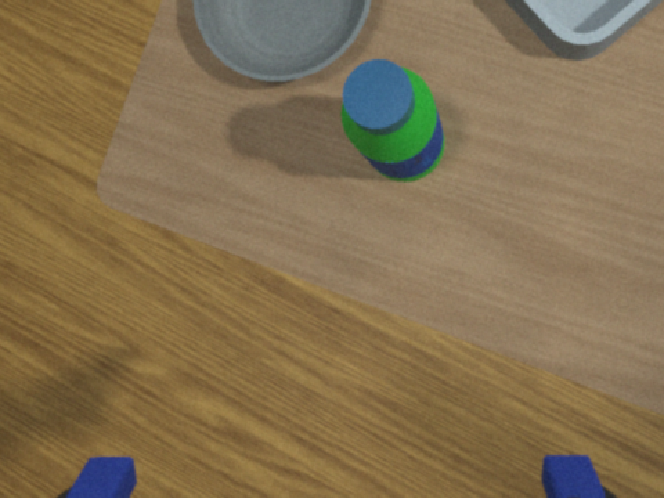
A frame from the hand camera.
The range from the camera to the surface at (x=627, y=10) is 37 cm.
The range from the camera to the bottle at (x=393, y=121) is 31 cm.
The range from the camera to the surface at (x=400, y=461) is 41 cm.
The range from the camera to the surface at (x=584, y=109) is 40 cm.
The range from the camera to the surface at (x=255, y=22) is 44 cm.
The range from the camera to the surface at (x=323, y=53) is 42 cm.
